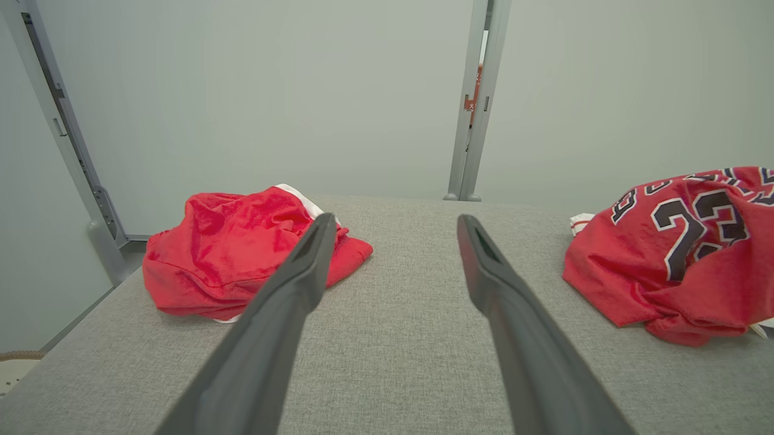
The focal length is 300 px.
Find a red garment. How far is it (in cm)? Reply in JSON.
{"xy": [670, 255], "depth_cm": 25.2}
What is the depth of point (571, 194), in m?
0.807
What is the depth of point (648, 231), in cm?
26.2
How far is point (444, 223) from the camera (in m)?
0.409
